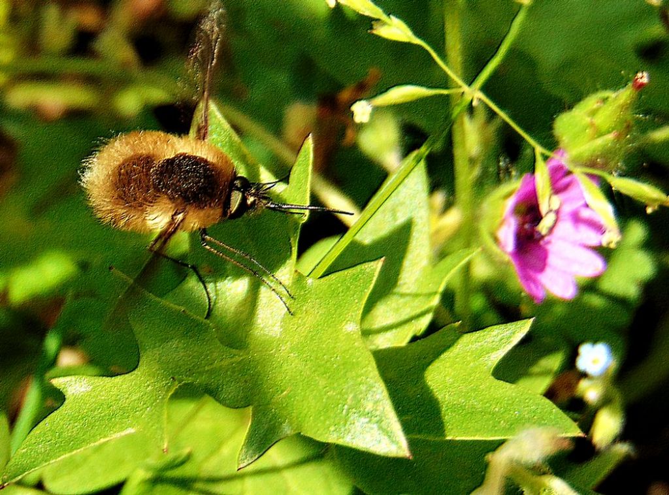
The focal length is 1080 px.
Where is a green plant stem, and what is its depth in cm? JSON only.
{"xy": [424, 147], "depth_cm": 7.5}
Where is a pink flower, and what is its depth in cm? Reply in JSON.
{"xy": [558, 239], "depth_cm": 8.2}
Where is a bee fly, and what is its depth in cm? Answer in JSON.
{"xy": [179, 183], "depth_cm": 6.6}
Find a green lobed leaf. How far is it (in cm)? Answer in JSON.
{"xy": [400, 264], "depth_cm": 7.6}
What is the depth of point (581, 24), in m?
0.087
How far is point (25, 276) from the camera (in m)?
0.085
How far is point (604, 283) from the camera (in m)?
0.087
